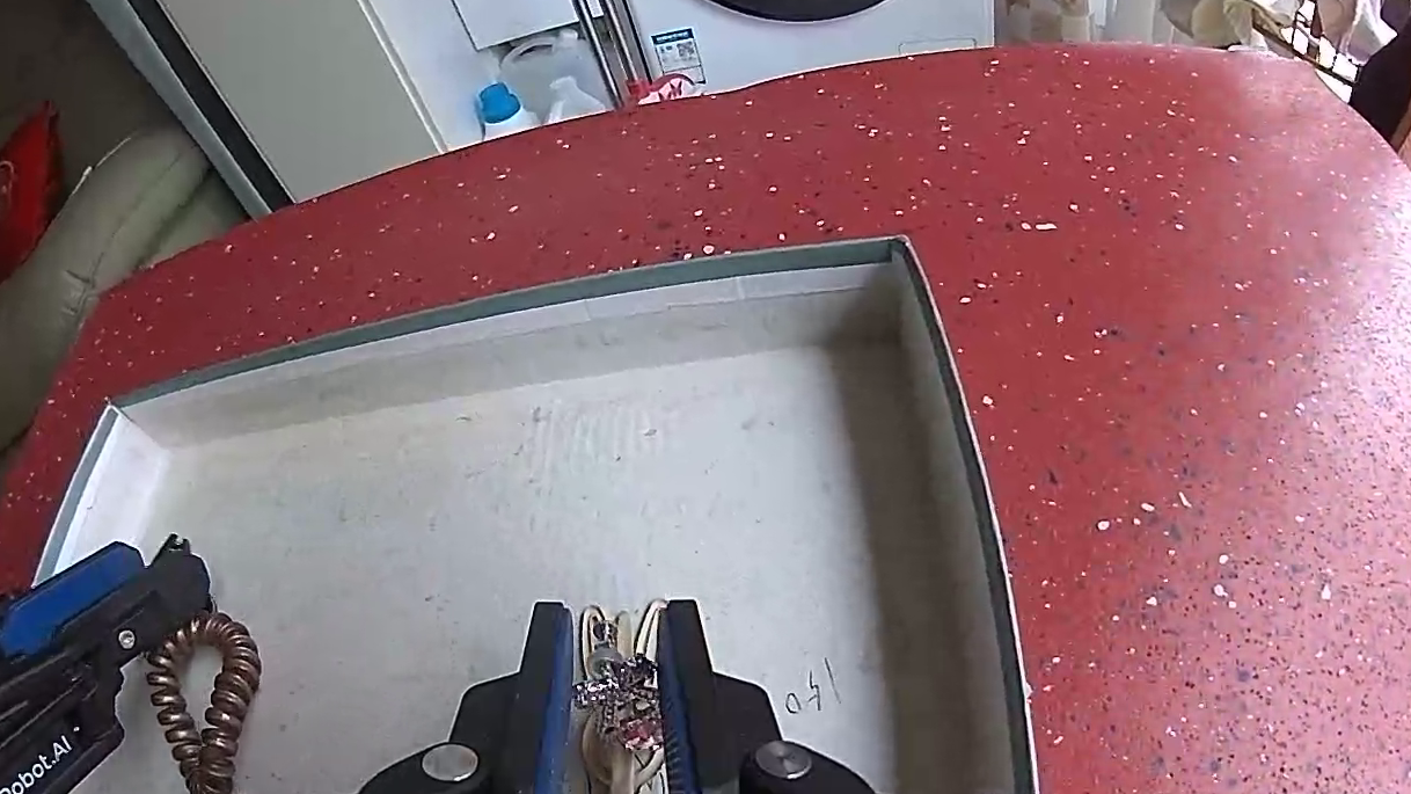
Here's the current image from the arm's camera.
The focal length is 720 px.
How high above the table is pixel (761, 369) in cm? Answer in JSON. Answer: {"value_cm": 0.0}
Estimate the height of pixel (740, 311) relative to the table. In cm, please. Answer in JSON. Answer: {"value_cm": 1.9}
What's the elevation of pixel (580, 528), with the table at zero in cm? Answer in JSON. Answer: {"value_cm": 0.0}
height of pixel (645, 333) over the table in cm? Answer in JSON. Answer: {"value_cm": 1.7}
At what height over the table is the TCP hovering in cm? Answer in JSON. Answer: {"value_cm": 3.4}
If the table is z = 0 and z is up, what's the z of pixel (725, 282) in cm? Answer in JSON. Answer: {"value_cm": 2.9}
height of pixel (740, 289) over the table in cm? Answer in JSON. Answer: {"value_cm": 2.7}
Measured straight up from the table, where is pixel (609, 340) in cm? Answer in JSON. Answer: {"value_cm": 1.6}
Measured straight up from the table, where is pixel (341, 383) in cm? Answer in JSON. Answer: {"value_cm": 1.9}
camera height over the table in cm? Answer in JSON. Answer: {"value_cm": 15.6}
